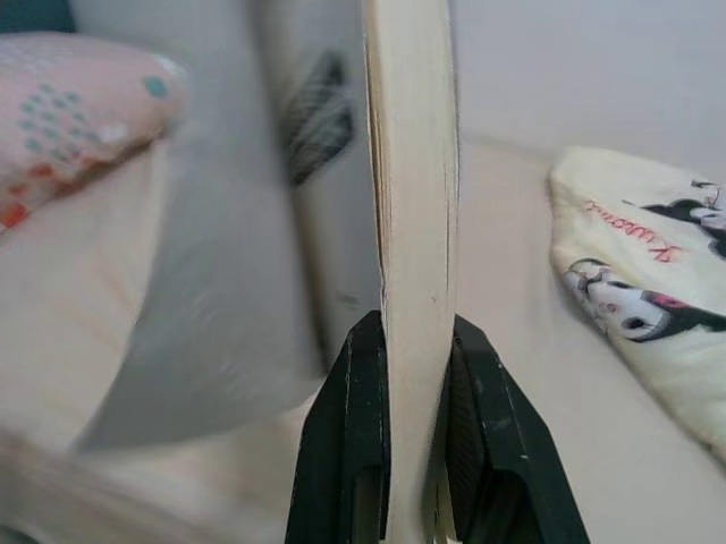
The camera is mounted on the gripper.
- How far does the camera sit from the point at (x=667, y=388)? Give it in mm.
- 489 millimeters
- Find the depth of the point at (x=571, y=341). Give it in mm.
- 563 millimeters
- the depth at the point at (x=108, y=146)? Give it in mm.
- 676 millimeters
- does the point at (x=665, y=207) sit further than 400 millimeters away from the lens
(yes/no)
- Yes
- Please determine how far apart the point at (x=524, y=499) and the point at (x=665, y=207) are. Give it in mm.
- 834 millimeters
